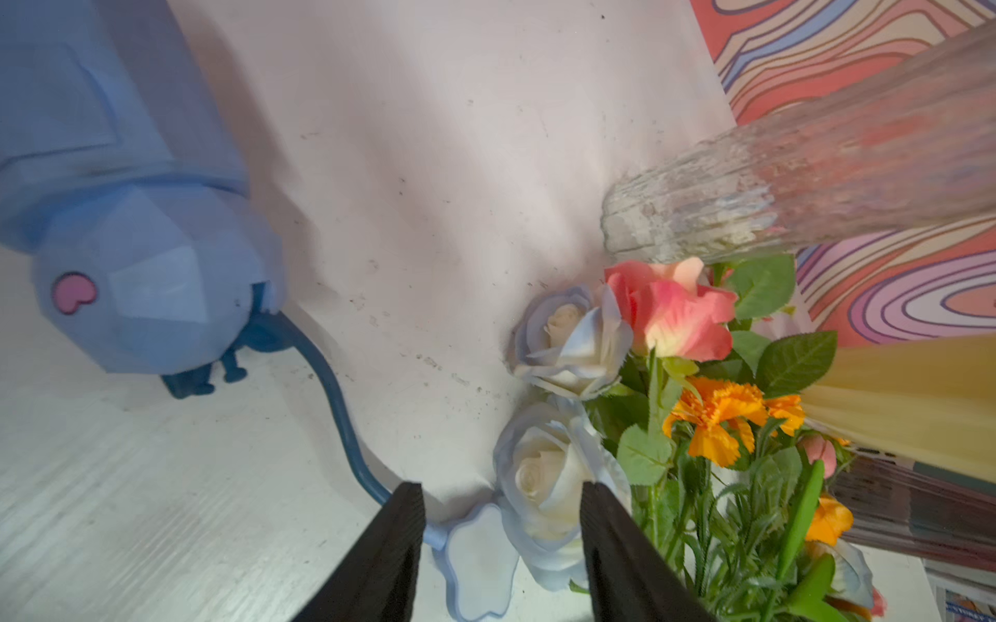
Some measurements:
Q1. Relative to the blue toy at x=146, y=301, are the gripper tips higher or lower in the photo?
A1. The gripper tips are lower in the photo.

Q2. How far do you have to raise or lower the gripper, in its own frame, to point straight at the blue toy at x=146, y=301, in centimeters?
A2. Move the gripper 5.1 centimeters up.

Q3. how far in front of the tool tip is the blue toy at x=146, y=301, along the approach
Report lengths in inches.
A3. Still 0.5 inches.

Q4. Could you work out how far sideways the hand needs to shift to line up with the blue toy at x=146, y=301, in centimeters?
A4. 8.6 centimeters to the left, more or less.

